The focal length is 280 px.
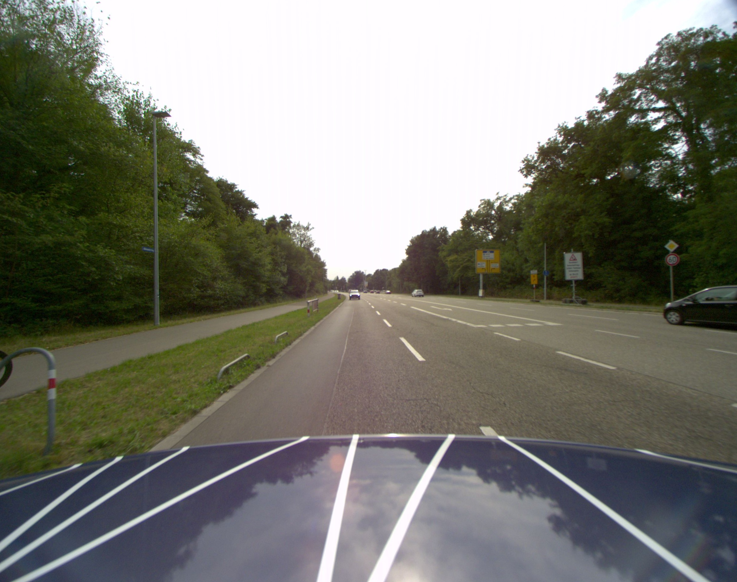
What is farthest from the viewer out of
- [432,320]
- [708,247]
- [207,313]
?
[708,247]

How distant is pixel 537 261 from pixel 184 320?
123 ft

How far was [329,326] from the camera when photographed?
13.7 m

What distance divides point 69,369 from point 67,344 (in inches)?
122

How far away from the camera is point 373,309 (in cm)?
2459

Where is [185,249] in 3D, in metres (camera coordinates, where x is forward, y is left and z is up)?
(15.08, 10.02, 2.27)

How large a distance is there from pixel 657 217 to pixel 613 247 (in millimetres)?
3371

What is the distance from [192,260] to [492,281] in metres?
41.5

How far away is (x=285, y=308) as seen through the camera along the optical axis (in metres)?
24.9

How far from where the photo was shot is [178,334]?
10.2 m

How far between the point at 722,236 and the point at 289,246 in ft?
137

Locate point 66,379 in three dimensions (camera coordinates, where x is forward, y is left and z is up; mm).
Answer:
(5142, 5762, -1699)

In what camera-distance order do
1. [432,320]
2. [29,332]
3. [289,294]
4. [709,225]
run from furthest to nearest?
[289,294]
[709,225]
[432,320]
[29,332]

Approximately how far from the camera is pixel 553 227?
30089 mm

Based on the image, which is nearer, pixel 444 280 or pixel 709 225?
pixel 709 225

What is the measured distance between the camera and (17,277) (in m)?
8.43

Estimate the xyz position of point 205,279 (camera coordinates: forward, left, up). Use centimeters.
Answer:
(1816, 1075, 77)

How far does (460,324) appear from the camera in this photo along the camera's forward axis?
1288 cm

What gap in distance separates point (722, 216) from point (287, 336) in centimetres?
2345

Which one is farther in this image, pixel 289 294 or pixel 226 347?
pixel 289 294

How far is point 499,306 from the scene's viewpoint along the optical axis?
24.1 meters

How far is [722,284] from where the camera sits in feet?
54.7

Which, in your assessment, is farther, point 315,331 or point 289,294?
point 289,294
